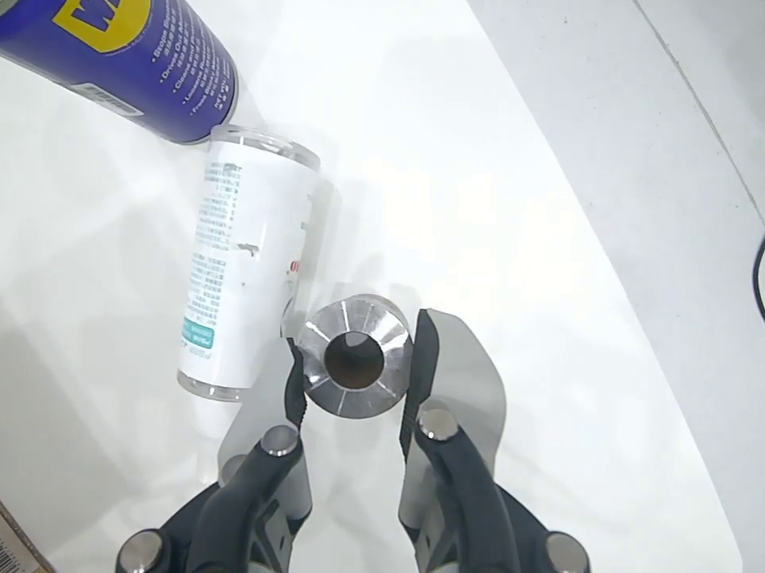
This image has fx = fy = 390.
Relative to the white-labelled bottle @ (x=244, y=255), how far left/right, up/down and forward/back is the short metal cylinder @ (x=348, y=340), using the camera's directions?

1.3 in right / 1.1 in down / 0.4 in back

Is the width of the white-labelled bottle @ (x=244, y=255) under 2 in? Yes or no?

yes

